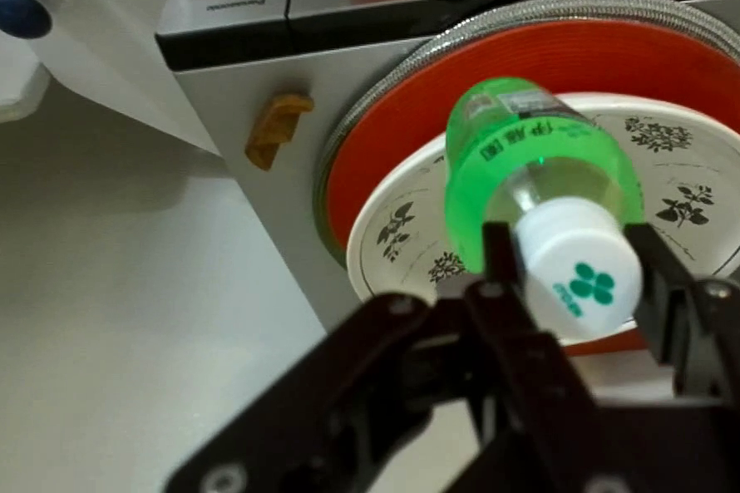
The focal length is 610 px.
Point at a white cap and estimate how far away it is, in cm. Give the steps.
Pixel: (582, 265)
Endpoints: (569, 197), (591, 339)
Apparent span = sqrt((591 - 569)**2 + (339 - 197)**2) = 144 px
True span ~ 3.9 cm
Depth = focal length * true span / apparent span = 610 * 3.9 / 144 = 16.5 cm
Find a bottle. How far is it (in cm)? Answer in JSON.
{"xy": [542, 175], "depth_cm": 18.6}
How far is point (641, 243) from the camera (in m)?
0.160
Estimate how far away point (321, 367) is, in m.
0.101
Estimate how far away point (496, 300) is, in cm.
12.4
